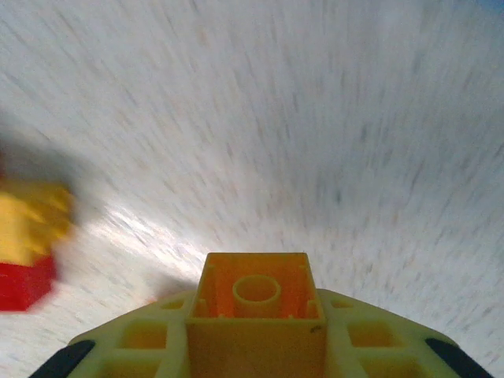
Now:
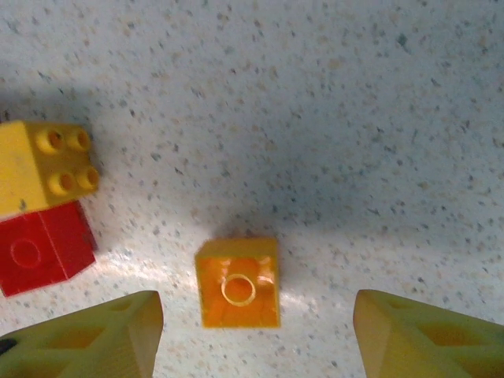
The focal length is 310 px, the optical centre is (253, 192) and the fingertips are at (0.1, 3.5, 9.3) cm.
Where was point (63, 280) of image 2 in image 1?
[19, 312]
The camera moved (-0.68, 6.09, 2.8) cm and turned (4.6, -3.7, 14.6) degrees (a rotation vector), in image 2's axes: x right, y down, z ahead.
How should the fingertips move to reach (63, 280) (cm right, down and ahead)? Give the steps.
Match in image 1: (19, 312)
Lens distortion: small
Corrected for the turn = (19, 312) rotated by (-4.6, 3.7, -14.6) degrees = (80, 389)
Shift in y = 389 - 280 = 109 px
Pixels from centre = 389 - 192 = 197 px
Depth = (focal length * move down - pixels from centre * move ahead) / shift = (310 * 6.09 - 197 * 2.8) / 109 = (1887.9 - 551.6) / 109 = 1336.3 / 109 = 12.3 cm
Right of the camera = (x - centre x) * depth / focal length = (63 - 253) * 12.3 / 310 = -7.5 cm
Down from the camera = (y - centre y) * depth / focal length = (280 - 192) * 12.3 / 310 = 3.5 cm
Offset = (right, down, depth) - fingertips = (-7.5, 3.5, 12.3) - (0.1, 3.5, 9.3) = (-7.6, 0.0, 3.0) cm
Between the fingers? no
